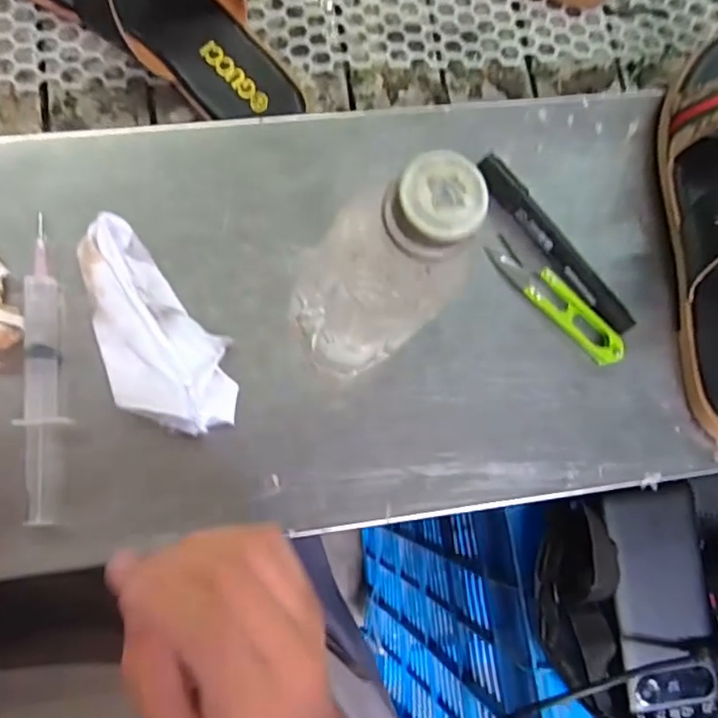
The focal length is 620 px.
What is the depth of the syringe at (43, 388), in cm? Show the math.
Edge pixels: (43, 216), (27, 525)
Actual size ≈ 16.7 cm
Apparent size = sqrt((43 - 27)^2 + (525 - 216)^2) = 309 px
Distance from the camera = focal length * actual size / apparent size = 620 * 16.7 / 309 = 33.5 cm
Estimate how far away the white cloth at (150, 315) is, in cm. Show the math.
Edge pixels: (121, 217), (184, 433)
Actual size ≈ 12.5 cm
Apparent size = sqrt((184 - 121)^2 + (433 - 217)^2) = 225 px
Distance from the camera = focal length * actual size / apparent size = 620 * 12.5 / 225 = 34.4 cm
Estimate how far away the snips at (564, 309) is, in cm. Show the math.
Edge pixels: (493, 246), (619, 362)
Actual size ≈ 10.4 cm
Apparent size = sqrt((619 - 493)^2 + (362 - 246)^2) = 171 px
Distance from the camera = focal length * actual size / apparent size = 620 * 10.4 / 171 = 37.7 cm
